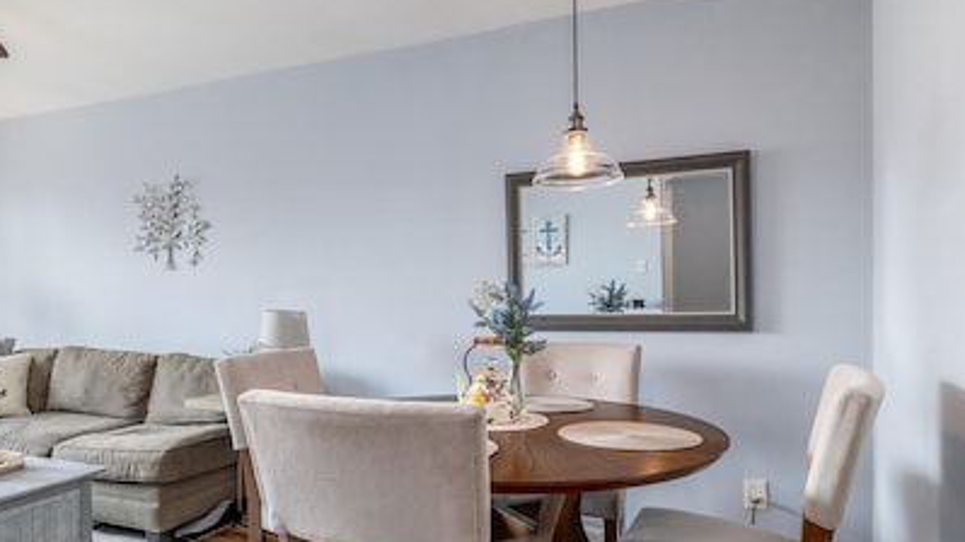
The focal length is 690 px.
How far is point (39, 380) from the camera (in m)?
4.230
